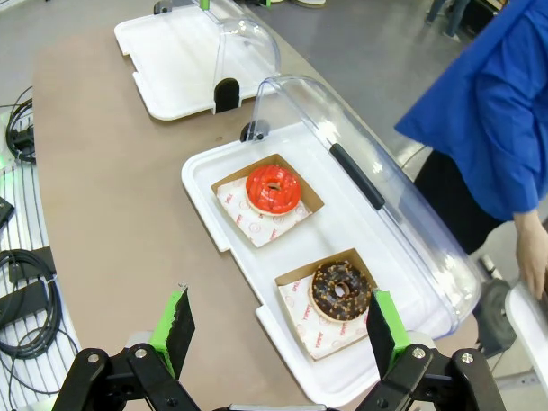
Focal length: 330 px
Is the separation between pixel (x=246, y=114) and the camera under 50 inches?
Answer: yes
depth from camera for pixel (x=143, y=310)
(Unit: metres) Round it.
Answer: about 0.43 metres
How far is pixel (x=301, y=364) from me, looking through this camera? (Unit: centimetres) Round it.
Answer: about 41 centimetres
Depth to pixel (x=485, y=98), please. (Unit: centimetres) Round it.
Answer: about 45 centimetres
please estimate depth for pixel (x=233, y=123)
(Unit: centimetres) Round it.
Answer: about 64 centimetres
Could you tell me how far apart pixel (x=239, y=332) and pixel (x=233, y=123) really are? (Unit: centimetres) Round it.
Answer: about 40 centimetres
